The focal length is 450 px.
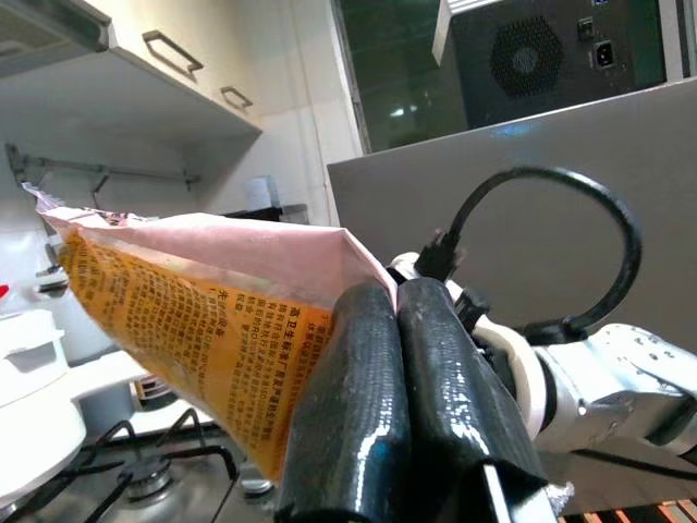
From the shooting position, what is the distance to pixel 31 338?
0.463 m

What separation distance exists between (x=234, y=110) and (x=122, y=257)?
111.0cm

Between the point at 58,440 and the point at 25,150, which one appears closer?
the point at 58,440

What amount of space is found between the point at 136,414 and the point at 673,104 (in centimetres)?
88.6

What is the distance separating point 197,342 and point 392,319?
2.99 inches

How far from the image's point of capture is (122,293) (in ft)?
0.471

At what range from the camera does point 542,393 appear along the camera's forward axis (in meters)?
0.208

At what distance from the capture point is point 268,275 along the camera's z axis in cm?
11.6

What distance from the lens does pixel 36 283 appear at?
27.40 inches

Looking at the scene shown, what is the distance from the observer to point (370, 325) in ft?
0.233

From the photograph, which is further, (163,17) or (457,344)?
(163,17)

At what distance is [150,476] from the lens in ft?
1.523

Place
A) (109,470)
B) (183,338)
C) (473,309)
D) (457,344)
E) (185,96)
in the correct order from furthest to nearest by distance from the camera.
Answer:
(185,96) → (109,470) → (473,309) → (183,338) → (457,344)

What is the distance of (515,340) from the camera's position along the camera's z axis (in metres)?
0.215

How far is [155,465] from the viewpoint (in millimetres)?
479

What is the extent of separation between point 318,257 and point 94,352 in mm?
691

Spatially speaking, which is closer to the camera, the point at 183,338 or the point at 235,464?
the point at 183,338

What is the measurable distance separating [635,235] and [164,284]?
165mm

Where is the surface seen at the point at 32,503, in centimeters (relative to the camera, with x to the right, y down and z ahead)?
(-33.6, 25.1, 46.7)

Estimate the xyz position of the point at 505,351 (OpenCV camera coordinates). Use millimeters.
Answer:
(75, 42, 215)

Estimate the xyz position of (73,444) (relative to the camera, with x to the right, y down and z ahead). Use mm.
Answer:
(-314, 202, 499)

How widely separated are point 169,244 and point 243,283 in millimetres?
28

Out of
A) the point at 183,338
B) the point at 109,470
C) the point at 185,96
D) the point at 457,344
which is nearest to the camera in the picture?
the point at 457,344
